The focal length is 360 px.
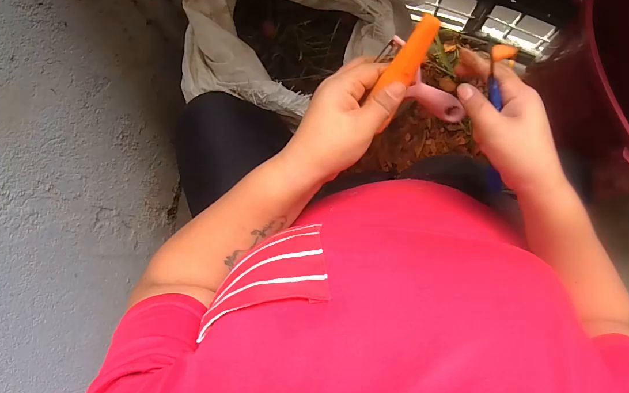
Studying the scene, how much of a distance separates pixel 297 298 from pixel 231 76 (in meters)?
0.479

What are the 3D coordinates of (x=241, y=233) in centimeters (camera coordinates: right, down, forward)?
(-6.8, 3.4, 32.7)

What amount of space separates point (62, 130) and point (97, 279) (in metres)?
0.314

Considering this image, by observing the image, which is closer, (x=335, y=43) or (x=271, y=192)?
(x=271, y=192)

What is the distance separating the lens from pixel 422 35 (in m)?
0.257

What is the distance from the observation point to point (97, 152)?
612mm

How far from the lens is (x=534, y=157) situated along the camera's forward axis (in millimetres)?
246

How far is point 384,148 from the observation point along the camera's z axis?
86.8cm

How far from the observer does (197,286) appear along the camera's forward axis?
0.335 m

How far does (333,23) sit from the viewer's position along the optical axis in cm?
69.2

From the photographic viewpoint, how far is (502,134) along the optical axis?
254mm

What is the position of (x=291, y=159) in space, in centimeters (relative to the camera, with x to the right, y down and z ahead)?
(-1.9, -3.1, 30.1)

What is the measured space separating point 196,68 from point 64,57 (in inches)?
10.30

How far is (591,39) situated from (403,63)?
0.357m

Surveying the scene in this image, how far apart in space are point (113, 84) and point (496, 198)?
0.713 meters

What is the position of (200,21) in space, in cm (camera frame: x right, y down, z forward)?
(-22.0, -32.7, 58.1)

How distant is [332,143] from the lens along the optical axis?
0.943 feet

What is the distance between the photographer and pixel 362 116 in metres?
0.287

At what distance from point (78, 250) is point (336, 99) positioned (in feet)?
1.927

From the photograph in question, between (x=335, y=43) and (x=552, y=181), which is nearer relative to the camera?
(x=552, y=181)
